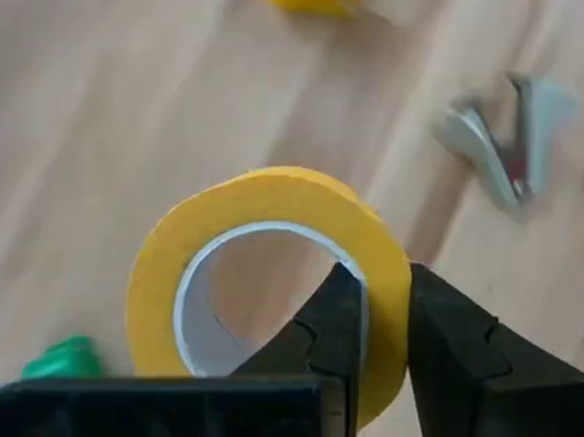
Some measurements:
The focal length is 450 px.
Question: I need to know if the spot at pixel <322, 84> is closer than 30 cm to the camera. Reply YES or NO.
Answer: YES

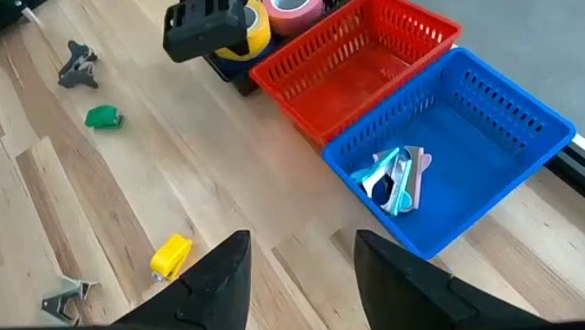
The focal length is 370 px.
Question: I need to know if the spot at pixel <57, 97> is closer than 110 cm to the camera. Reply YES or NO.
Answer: YES

